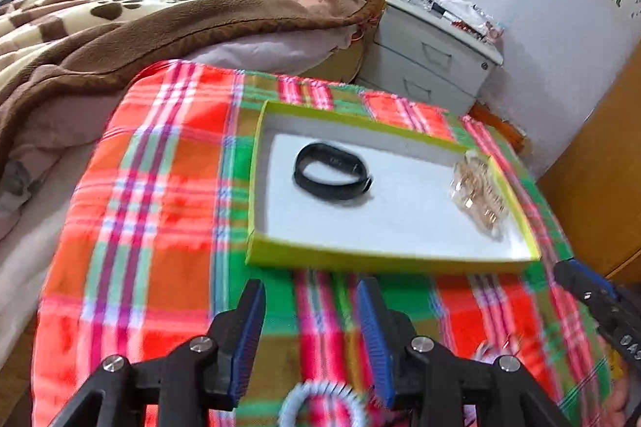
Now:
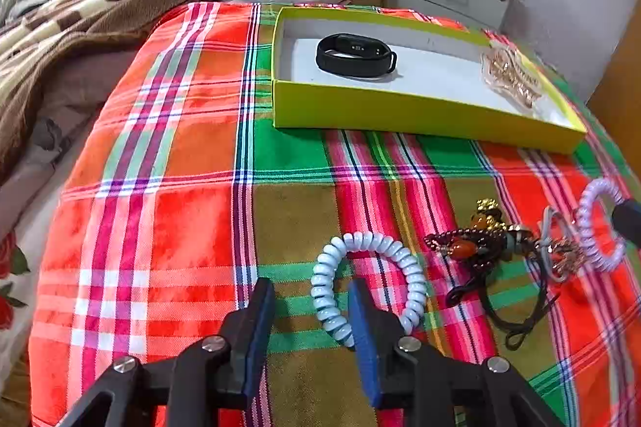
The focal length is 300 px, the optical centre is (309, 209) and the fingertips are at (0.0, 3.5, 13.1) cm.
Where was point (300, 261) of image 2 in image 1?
[266, 400]
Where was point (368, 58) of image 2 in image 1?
[344, 183]
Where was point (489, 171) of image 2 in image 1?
[437, 311]
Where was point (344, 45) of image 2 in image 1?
[322, 155]
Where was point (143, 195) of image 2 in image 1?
[128, 329]
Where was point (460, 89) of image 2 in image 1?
[426, 216]
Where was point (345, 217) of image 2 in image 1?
[305, 365]
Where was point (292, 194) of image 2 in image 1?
[263, 342]
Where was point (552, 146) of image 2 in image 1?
[504, 270]
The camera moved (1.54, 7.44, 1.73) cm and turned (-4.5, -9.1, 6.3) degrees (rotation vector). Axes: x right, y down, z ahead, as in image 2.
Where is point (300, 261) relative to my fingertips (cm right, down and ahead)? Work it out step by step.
In image 1: (266, 400)
Lens distortion: too large to triangulate
Estimated depth: about 13.4 cm
Right of the camera = (x - centre x) * depth / focal length = (300 - 309) * 13.4 / 300 = -0.4 cm
Down from the camera = (y - centre y) * depth / focal length = (261 - 209) * 13.4 / 300 = 2.3 cm
Offset = (right, down, depth) - fingertips = (-0.4, 2.3, 13.4) - (0.0, 3.5, 13.1) = (-0.4, -1.2, 0.3) cm
Between the fingers? maybe
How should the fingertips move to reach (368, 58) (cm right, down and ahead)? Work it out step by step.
In image 1: (344, 183)
Lens distortion: too large to triangulate
Estimated depth: about 20.9 cm
Right of the camera: about 4.5 cm
Down from the camera: about -11.7 cm
Offset = (right, down, depth) - fingertips = (4.5, -11.7, 20.9) - (0.0, 3.5, 13.1) = (4.5, -15.2, 7.8) cm
Between the fingers? no
